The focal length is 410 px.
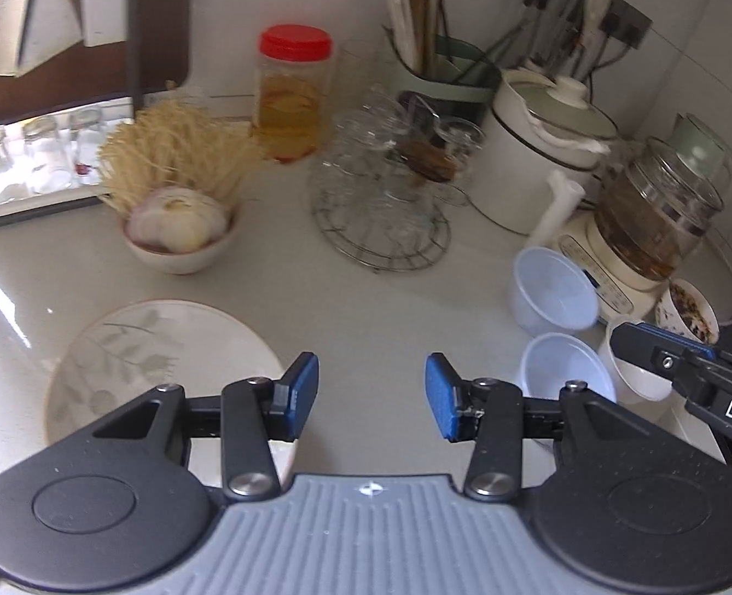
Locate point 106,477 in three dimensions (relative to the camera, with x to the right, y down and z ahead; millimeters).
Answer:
(-45, 32, 56)

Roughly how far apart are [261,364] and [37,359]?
22.6 centimetres

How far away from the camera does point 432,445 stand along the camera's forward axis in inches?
13.52

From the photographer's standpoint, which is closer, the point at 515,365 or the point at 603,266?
the point at 515,365

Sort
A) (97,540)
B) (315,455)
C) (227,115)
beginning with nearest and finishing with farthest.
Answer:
(97,540)
(315,455)
(227,115)

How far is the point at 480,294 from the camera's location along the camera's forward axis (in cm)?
46.7

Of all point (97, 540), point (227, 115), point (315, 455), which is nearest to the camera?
point (97, 540)

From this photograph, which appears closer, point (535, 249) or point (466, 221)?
point (535, 249)

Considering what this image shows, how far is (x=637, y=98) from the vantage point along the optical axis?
80.0cm

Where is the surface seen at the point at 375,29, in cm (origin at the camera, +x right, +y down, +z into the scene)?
(1.2, -38.4, 49.9)

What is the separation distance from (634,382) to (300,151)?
543 millimetres

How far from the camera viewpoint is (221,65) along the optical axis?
1.538 ft

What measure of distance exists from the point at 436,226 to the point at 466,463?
298mm

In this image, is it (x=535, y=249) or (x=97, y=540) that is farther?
(x=535, y=249)

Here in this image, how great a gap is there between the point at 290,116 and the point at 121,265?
28.4 centimetres

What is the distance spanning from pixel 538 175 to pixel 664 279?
253 mm

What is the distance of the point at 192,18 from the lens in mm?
397

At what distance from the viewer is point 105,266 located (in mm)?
364

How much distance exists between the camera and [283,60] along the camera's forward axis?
1.387 ft

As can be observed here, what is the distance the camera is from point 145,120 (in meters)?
0.321

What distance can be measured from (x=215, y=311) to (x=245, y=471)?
0.847ft

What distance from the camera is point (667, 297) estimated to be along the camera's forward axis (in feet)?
1.544

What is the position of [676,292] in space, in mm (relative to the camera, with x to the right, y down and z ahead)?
(492, 1, 515)
